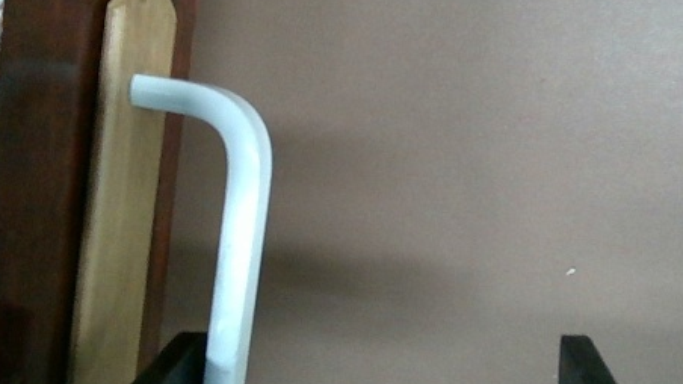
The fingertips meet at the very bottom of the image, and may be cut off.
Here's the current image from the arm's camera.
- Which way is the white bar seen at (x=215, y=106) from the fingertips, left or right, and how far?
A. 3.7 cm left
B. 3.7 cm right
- A
